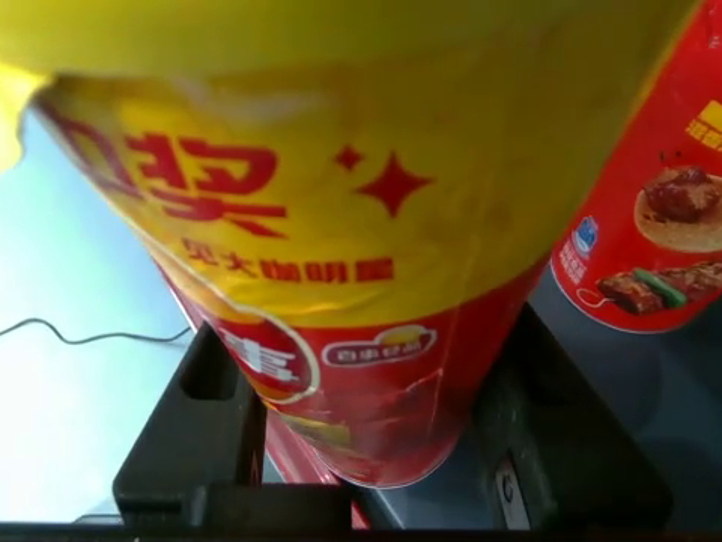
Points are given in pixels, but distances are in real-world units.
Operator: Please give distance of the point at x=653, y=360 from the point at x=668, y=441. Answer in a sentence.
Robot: The 3D distance between the point at x=653, y=360 and the point at x=668, y=441 comes to 1.3 inches.
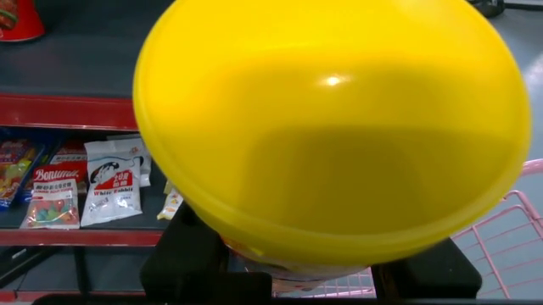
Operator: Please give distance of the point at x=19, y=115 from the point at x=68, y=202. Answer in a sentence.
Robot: The 3D distance between the point at x=19, y=115 and the point at x=68, y=202 comes to 16.0 inches.
